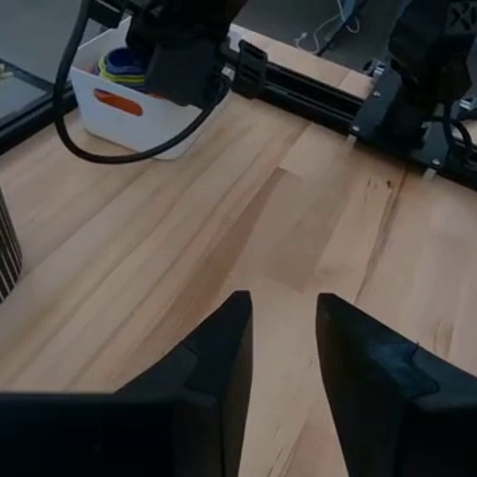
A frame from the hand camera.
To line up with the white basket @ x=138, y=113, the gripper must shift left.
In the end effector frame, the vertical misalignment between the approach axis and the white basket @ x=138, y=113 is 3.1 centimetres up.
